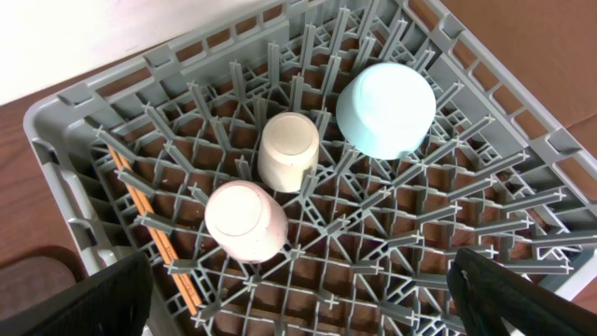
Would shifting the gripper slightly rightward, as seen by the camera, bring it nearer to the white cup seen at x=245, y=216? Answer: No.
Suppose a hand presses on the camera-view left side of the white cup and shoves it sideways; will the white cup go toward the gripper or away from the gripper? Answer: Toward the gripper.
